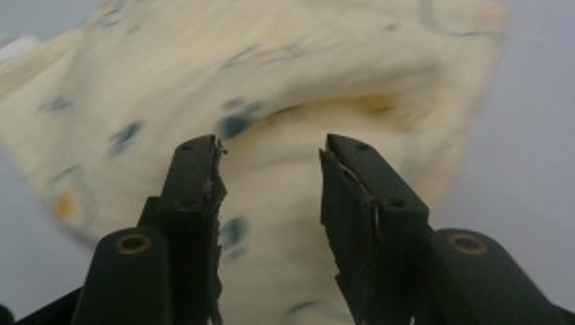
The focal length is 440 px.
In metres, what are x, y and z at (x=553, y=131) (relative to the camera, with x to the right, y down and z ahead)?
(0.106, -0.013, 0.192)

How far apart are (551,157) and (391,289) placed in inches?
5.60

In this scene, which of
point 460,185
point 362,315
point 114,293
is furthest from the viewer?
point 460,185

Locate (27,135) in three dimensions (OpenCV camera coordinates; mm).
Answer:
(-121, -13, 192)

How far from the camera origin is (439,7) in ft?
0.71

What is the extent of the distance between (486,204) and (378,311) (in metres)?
0.12

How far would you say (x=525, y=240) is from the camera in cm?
17.4

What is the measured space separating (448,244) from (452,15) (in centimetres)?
17.2

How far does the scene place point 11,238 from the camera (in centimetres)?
17.3

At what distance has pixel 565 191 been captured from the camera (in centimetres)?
18.1

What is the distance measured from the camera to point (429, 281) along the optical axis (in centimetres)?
6.9

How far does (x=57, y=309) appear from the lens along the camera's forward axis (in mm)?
62

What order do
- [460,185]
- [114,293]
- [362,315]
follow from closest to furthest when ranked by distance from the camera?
[114,293] → [362,315] → [460,185]

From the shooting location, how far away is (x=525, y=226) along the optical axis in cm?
17.6

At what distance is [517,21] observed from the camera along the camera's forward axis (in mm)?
215

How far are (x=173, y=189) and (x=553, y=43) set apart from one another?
0.20m

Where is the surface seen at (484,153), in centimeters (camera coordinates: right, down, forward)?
(7.8, -0.4, 18.8)

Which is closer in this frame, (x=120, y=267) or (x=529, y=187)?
(x=120, y=267)

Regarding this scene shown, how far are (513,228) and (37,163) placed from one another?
196 mm

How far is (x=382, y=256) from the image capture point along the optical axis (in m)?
0.07

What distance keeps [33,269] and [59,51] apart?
0.365ft

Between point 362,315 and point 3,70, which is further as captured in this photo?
point 3,70

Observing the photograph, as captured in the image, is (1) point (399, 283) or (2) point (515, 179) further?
(2) point (515, 179)
